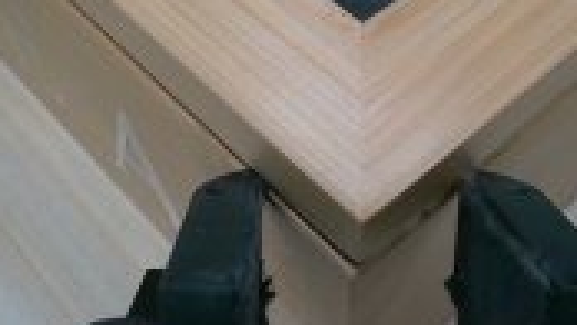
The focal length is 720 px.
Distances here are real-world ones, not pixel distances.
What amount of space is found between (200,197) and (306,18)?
0.026 meters

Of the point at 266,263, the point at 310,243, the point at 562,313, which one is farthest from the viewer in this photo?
the point at 266,263

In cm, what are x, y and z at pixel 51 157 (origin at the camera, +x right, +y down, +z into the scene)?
(-6.7, -0.1, 20.3)

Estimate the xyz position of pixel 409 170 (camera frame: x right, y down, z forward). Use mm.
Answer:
(13, 1, 79)

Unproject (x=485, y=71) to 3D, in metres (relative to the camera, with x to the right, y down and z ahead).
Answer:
(0.028, -0.013, 0.102)

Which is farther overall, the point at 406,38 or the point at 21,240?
the point at 21,240

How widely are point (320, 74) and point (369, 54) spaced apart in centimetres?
1.4

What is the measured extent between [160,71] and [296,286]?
3.7 cm

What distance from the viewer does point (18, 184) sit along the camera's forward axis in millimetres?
198

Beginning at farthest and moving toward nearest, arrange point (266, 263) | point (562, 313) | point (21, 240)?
point (21, 240) → point (266, 263) → point (562, 313)

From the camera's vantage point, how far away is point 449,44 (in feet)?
0.344

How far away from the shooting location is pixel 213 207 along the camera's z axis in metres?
0.083

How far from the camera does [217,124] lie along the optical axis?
3.59 inches

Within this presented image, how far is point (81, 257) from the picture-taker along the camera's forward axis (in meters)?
0.184

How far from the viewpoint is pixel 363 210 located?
0.251 feet

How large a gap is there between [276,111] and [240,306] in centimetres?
2.4

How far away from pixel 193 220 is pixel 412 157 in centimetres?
2.5

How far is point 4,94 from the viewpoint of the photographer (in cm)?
21.7

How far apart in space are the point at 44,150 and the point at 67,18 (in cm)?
8.9

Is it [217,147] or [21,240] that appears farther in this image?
[21,240]

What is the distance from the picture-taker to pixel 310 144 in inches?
3.19

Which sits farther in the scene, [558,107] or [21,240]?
[21,240]

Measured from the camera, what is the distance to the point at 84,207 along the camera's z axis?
0.193 meters
